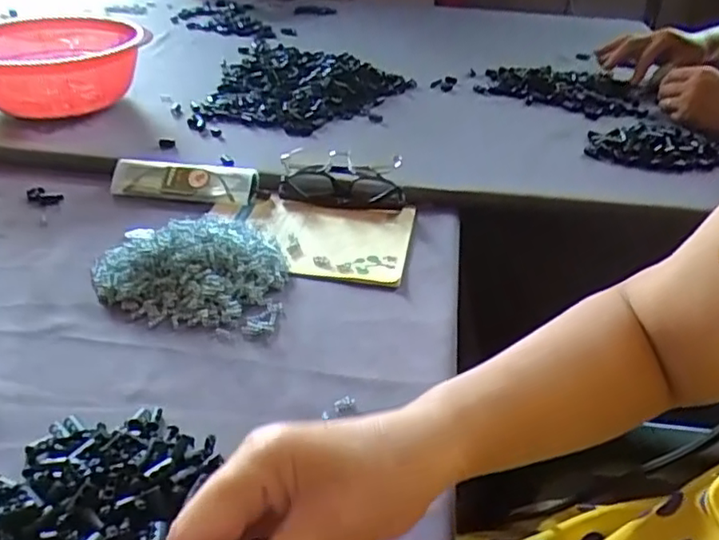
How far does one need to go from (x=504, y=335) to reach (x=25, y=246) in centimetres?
53.0

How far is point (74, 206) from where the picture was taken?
2.197ft

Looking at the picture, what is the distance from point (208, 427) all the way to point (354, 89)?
1.945 ft

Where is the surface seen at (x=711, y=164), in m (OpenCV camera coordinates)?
(0.417, -0.125, 0.747)

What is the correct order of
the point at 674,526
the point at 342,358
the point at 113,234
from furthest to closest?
the point at 113,234 → the point at 342,358 → the point at 674,526

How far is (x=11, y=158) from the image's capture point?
29.71 inches

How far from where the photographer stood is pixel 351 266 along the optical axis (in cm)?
58.3

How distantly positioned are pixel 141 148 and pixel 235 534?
654mm

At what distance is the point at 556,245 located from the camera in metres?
0.730

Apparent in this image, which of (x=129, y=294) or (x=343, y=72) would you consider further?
(x=343, y=72)

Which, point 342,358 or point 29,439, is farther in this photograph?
point 342,358

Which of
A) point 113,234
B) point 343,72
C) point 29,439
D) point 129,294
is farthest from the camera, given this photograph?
point 343,72

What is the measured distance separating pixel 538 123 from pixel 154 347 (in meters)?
0.615

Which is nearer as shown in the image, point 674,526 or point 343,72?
point 674,526

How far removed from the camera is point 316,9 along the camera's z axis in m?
1.420

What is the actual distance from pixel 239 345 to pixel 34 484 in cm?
17.1

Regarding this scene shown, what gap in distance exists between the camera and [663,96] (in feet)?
2.888

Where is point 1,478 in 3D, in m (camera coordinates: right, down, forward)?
(-0.216, 0.126, 0.380)

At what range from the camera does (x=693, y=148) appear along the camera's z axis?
754 millimetres

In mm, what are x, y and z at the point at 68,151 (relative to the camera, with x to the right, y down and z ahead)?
(-348, -142, 754)

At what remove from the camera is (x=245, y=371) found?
1.530 ft

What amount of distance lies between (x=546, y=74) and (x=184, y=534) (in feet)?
2.889

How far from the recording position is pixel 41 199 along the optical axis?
26.51 inches
